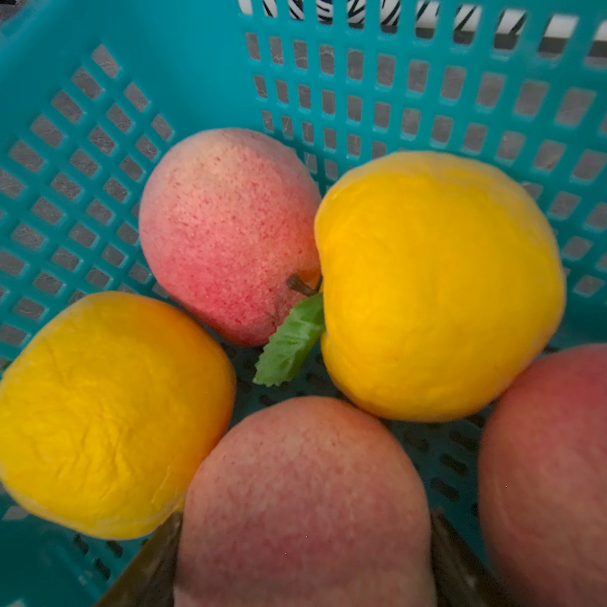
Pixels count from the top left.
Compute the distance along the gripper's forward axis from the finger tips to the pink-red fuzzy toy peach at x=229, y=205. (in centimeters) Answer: 4.6 cm
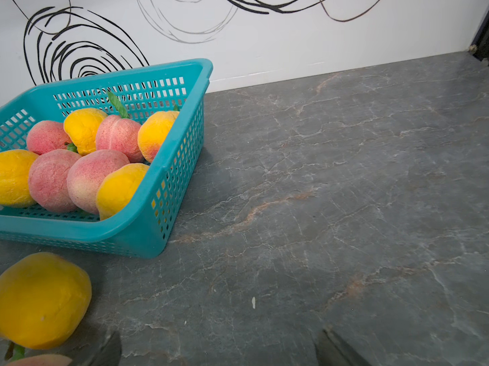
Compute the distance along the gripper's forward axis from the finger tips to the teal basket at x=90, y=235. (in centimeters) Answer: 5.6 cm
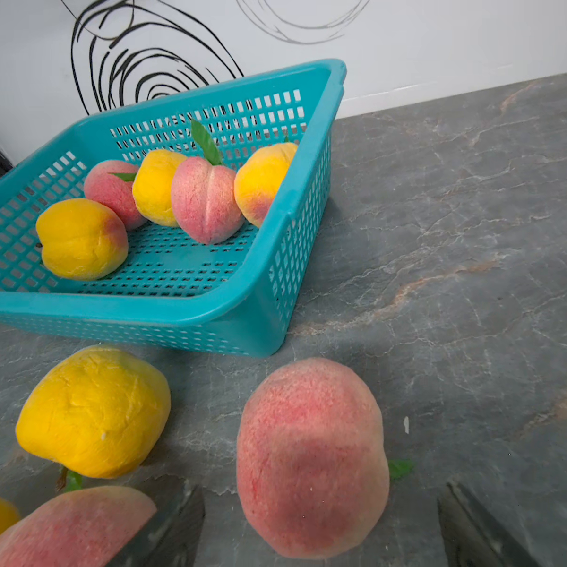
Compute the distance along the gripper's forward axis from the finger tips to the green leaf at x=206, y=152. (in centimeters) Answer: 25.7 cm
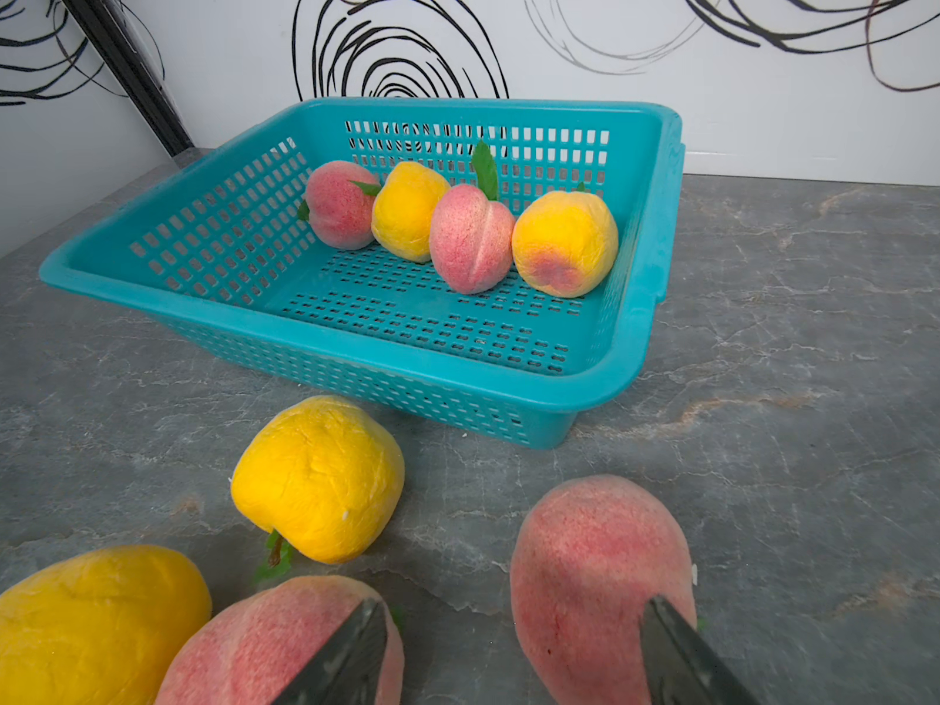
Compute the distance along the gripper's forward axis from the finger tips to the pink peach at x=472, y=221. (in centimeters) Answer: 23.0 cm
